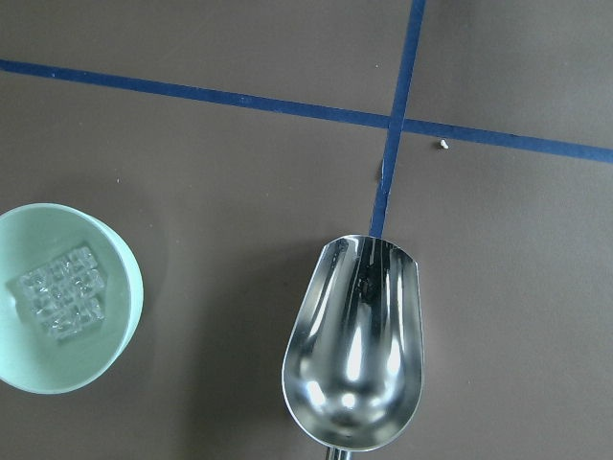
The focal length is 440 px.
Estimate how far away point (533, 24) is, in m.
0.333
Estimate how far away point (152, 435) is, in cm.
36.3
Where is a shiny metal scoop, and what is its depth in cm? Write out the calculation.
Position in the image: (355, 355)
Edge pixels: (293, 325), (422, 364)
Span in pixels = √((422 - 293)² + (364 - 325)²) = 135 px
True span ≈ 9.6 cm
Distance = focal length · true span / span in pixels = 440 · 9.6 / 135 = 31.3 cm
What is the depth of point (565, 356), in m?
0.330
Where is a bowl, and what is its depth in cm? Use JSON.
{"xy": [119, 287], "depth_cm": 36.0}
